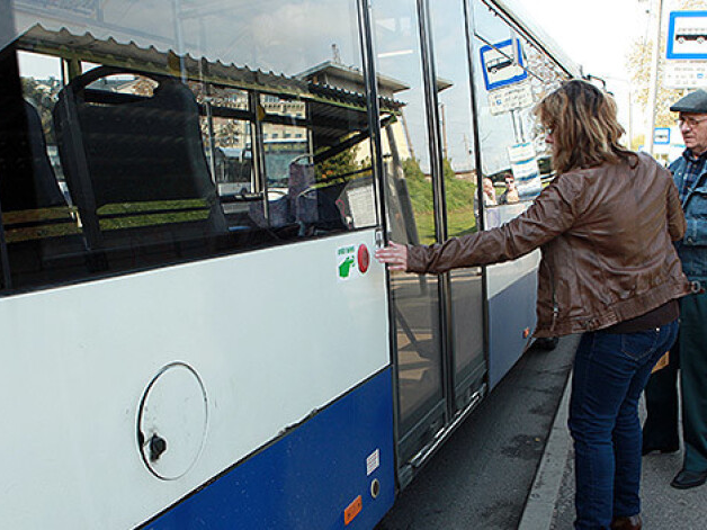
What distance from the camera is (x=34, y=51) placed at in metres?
1.59

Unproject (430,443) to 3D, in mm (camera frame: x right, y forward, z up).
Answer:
(381, 3319, -884)

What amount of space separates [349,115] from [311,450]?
1.30m

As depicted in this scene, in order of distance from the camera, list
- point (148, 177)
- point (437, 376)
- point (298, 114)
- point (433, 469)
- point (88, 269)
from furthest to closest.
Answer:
point (433, 469), point (437, 376), point (298, 114), point (148, 177), point (88, 269)

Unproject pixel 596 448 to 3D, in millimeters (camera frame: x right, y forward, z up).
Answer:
(1019, 2825, -770)

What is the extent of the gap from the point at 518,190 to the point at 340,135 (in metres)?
2.98

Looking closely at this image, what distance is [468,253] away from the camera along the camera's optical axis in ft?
8.89

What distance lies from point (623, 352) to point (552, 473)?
4.94ft

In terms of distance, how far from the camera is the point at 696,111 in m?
3.49

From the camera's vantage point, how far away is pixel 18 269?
1.37 metres

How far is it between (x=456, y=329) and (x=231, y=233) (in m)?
1.93

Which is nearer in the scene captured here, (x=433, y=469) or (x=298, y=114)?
(x=298, y=114)

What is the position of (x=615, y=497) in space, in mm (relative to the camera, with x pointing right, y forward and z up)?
(1217, 3129, -1083)

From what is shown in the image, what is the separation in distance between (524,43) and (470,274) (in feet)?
8.46

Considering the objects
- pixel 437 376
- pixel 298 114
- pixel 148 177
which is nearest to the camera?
pixel 148 177

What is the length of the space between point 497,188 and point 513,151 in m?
0.78

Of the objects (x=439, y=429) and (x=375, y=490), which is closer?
(x=375, y=490)

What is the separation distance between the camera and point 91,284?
1471mm

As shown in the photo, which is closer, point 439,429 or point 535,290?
point 439,429

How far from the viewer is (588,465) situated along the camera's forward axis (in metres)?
2.85

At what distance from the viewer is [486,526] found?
3.49 meters

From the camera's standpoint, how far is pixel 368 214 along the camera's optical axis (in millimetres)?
2733

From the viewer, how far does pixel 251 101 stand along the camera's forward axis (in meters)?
2.28
